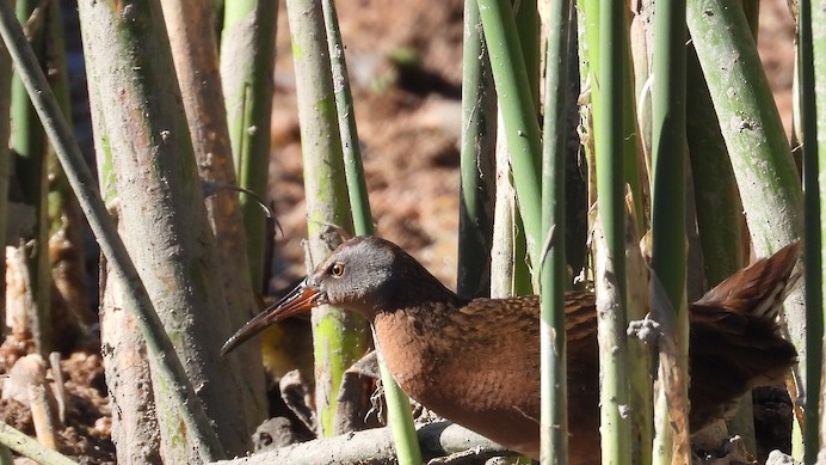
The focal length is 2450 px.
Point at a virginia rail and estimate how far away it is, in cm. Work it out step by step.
Location: (506, 343)
Edge pixels: (232, 335), (790, 361)
Size in pixels = √((790 − 232)² + (361 − 335)²) = 559 px
True size ≈ 22.5 cm
Depth = focal length × true size ÷ size in pixels = 2450 × 22.5 ÷ 559 = 98.6 cm
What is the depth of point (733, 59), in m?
0.822
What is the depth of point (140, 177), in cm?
92.6
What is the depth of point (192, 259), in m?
0.938
